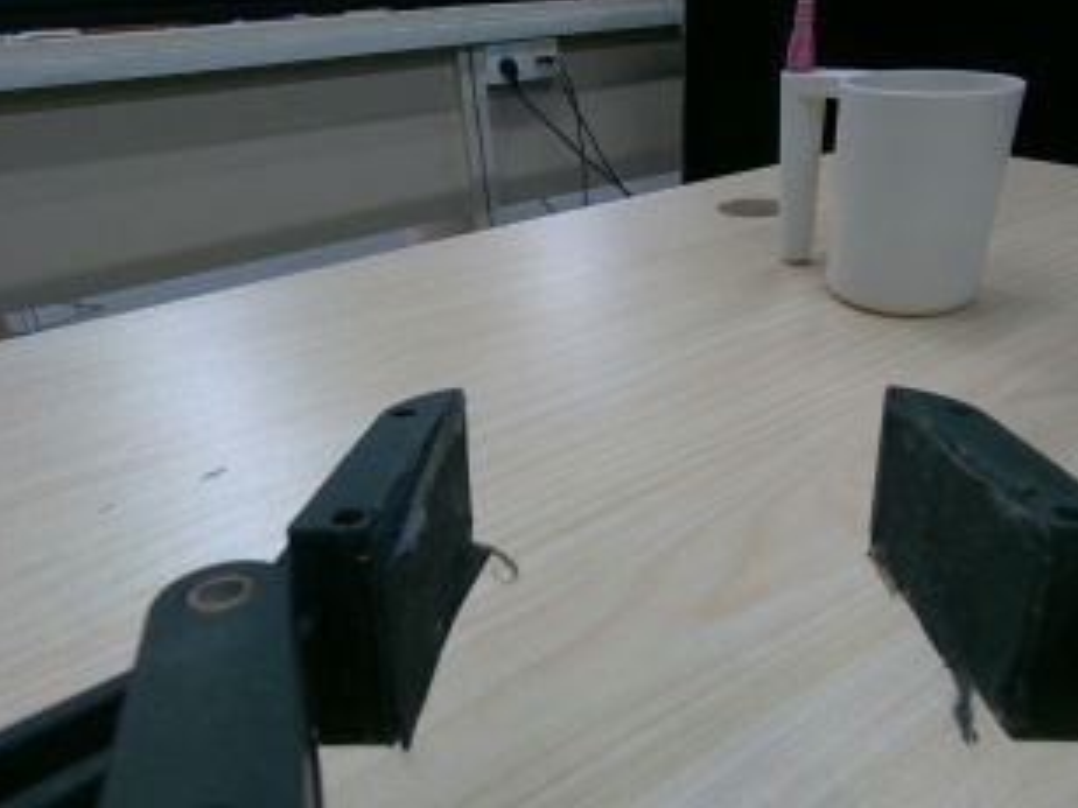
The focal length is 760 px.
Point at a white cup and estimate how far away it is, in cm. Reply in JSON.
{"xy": [929, 120], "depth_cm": 30.0}
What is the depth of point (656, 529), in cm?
22.2
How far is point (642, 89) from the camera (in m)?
1.734
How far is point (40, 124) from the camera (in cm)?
120.7
